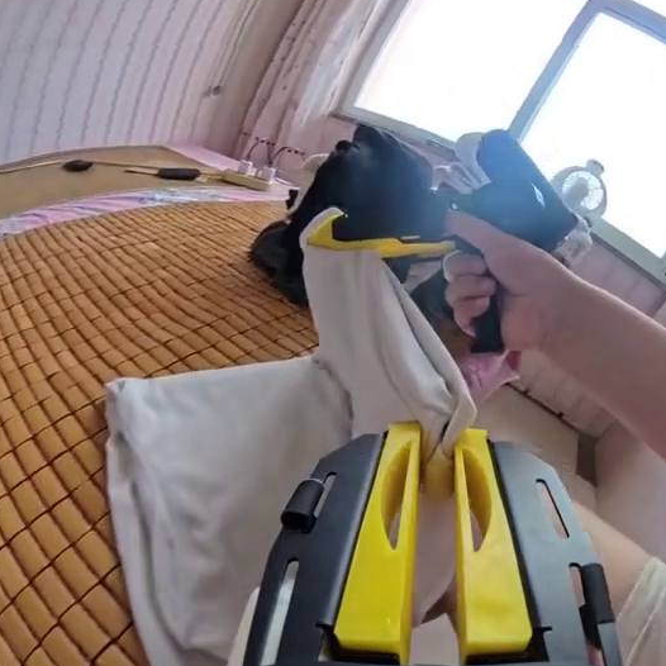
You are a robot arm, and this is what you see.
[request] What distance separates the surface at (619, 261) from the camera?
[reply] About 1.42 m.
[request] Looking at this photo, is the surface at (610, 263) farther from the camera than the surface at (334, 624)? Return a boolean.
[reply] True
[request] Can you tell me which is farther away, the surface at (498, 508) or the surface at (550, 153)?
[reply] The surface at (550, 153).
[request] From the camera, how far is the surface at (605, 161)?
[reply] About 1.46 m.
